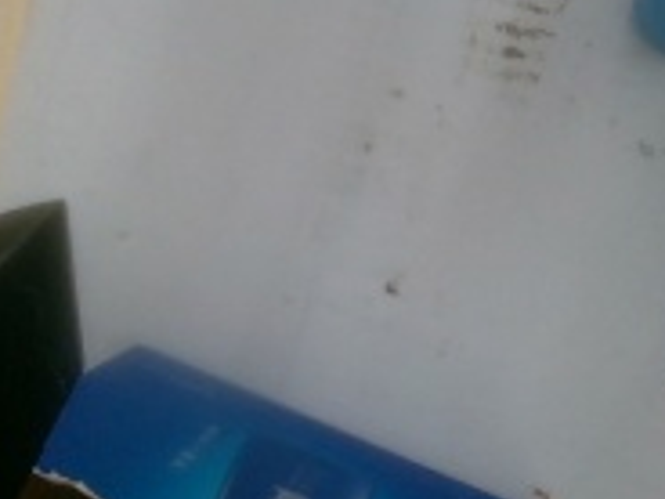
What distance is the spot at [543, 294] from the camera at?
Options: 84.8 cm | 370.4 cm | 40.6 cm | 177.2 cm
40.6 cm
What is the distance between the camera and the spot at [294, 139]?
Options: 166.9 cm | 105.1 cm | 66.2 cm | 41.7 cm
41.7 cm
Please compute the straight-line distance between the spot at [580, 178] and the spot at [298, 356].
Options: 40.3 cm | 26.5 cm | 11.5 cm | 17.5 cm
17.5 cm
